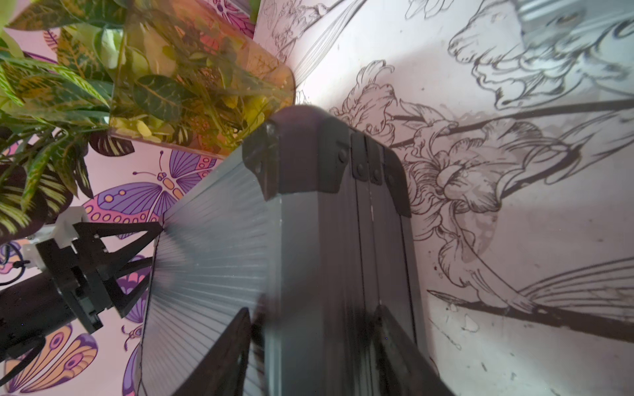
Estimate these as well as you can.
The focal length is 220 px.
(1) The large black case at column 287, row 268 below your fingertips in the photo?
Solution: Nope
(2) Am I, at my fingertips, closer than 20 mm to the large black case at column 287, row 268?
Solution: Nope
